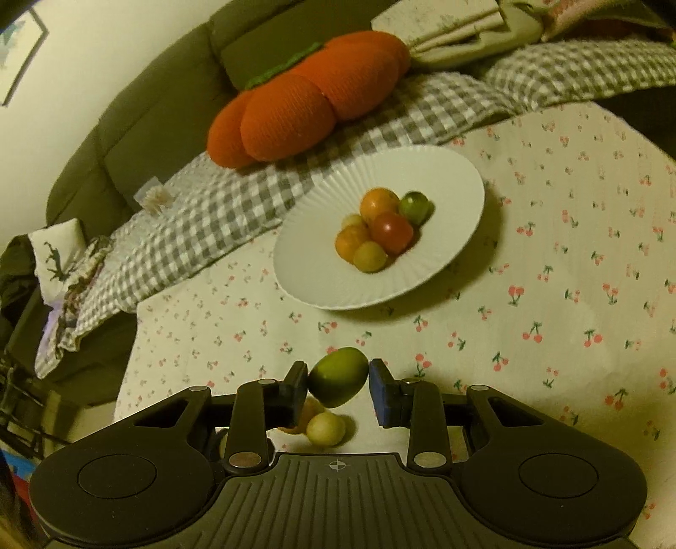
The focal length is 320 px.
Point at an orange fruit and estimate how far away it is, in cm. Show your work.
Location: (379, 201)
Endpoints: (359, 212), (396, 194)
Apparent span = sqrt((396 - 359)^2 + (212 - 194)^2) = 41 px
True span ≈ 4.0 cm
Distance from the camera = focal length * true span / apparent span = 320 * 4.0 / 41 = 31.2 cm
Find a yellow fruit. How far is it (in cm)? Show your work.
Location: (369, 258)
Endpoints: (358, 246), (381, 269)
Apparent span = sqrt((381 - 358)^2 + (269 - 246)^2) = 33 px
True span ≈ 2.6 cm
Distance from the camera = focal length * true span / apparent span = 320 * 2.6 / 33 = 25.2 cm
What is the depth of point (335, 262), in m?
0.303
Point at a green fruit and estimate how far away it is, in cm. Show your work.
Location: (336, 378)
Endpoints: (316, 398), (362, 353)
Apparent span = sqrt((362 - 316)^2 + (398 - 353)^2) = 64 px
True span ≈ 2.9 cm
Distance from the camera = focal length * true span / apparent span = 320 * 2.9 / 64 = 14.5 cm
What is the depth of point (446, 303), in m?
0.229
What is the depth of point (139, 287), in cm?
49.6
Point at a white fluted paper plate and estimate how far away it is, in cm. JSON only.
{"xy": [311, 271], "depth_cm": 29.1}
